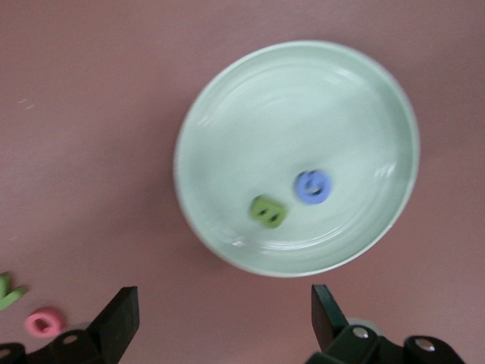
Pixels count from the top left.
**Does the mint green plate measure wider than 10cm across? (Y/N)**
Y

**Guess how far the mint green plate is from the lens. Tell me briefly.**
24.3cm.

